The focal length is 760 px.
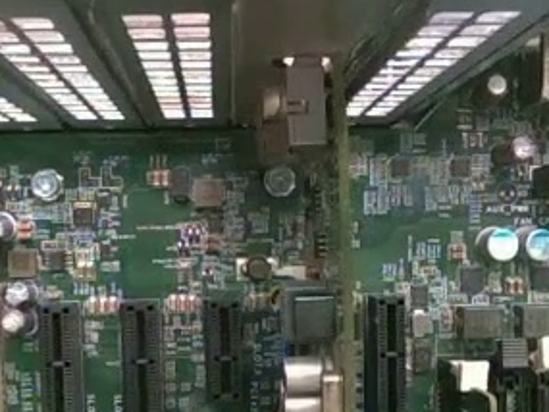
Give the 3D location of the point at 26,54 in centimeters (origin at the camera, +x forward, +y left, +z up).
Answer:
(11.8, 3.8, 2.3)

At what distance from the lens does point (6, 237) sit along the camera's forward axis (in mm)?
187

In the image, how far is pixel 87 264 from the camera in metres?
0.190

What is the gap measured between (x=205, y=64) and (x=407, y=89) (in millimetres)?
46

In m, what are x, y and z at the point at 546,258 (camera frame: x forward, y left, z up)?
(0.191, -0.068, -0.014)

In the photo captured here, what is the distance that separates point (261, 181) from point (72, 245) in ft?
0.165

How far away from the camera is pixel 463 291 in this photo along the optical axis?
19.6 cm

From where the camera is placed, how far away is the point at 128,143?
19.3 centimetres

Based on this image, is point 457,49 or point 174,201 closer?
point 457,49

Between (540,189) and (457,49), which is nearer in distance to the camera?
(457,49)

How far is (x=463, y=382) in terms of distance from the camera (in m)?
0.177

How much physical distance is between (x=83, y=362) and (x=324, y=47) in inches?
4.31

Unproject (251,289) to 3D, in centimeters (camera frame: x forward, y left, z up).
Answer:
(19.3, 0.6, -2.2)

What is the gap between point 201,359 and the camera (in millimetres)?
191

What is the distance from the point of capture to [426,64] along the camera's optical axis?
134mm

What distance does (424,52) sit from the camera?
126mm

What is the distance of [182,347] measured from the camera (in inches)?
7.52

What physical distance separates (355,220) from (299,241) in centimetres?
1.5

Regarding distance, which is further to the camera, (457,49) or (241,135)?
(241,135)

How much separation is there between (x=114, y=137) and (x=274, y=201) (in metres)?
0.043

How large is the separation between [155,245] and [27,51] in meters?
0.083
